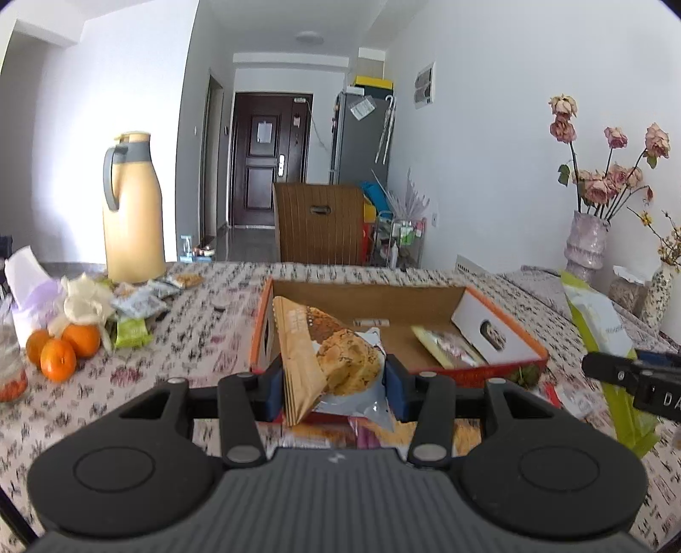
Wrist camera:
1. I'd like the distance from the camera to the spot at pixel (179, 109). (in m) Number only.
2.20
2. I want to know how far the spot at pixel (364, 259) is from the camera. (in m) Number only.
2.16
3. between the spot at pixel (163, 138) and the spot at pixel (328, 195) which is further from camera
spot at pixel (163, 138)
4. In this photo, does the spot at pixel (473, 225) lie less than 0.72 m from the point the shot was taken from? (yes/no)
No
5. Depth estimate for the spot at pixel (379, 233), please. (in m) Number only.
2.49
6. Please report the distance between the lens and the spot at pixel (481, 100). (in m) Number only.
1.40
